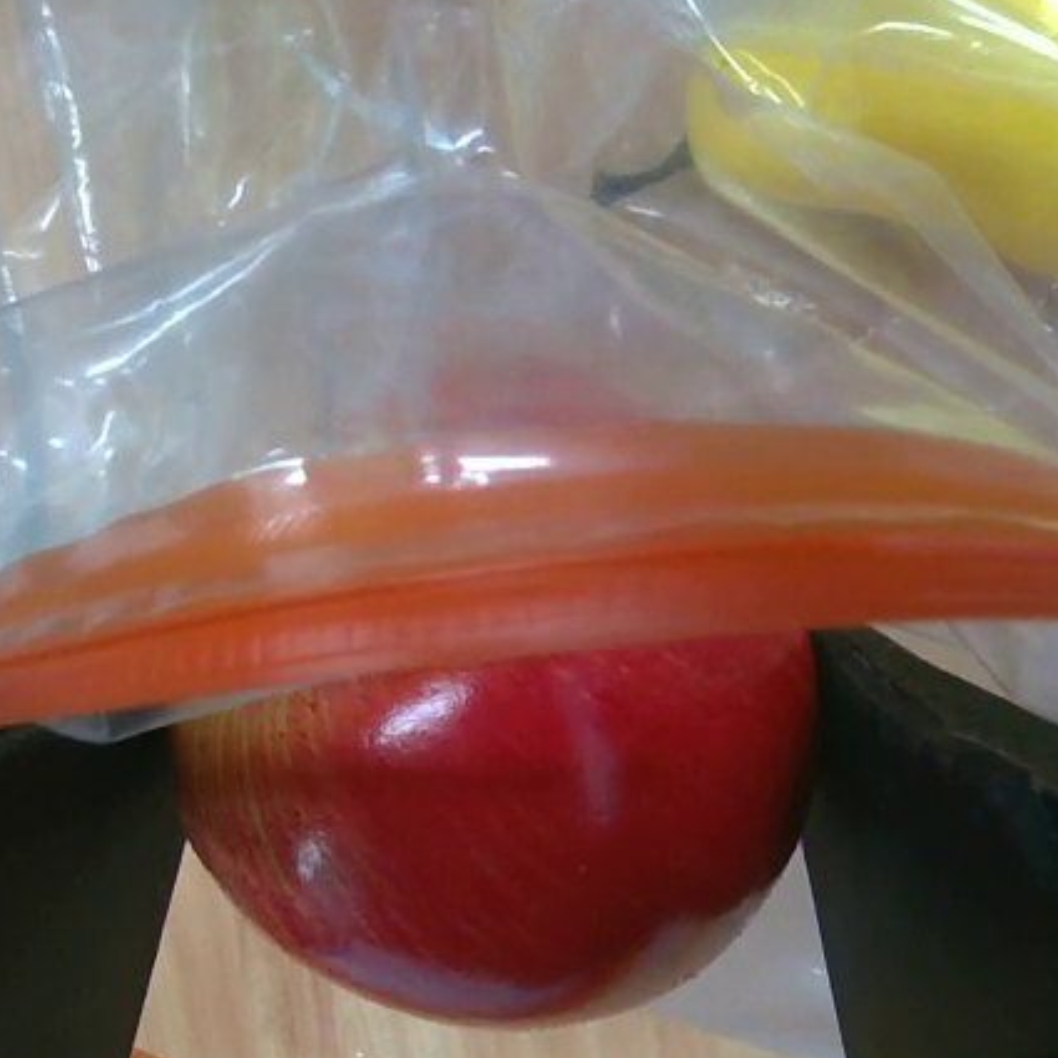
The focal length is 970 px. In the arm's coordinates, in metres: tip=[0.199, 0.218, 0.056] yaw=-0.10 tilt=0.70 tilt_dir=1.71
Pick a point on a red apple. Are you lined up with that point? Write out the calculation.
Red apple: at (501, 852)
Going straight down, the gripper lands at: (501, 611)
Gap right in the image ≈ 0.014 m
Gap up in the image ≈ -0.006 m
Image right, in the arm's axes = (cos(yaw), sin(yaw)) = (cos(-0.10), sin(-0.10)) = (0.995, -0.100)
Image up, in the arm's axes = (-sin(yaw), cos(yaw)) = (0.100, 0.995)
Move = gap right · image right + gap up · image up = 0.014 · (0.995, -0.100) + (-0.006) · (0.100, 0.995) = (0.013, -0.007) m
New position = tip + move = (0.199, 0.218) + (0.013, -0.007) = (0.212, 0.211) m
Length of the move = √(0.013² + (-0.007)²) = 0.015 m
Lined up (within 0.02 m)? 0.015 < 0.02, so yes
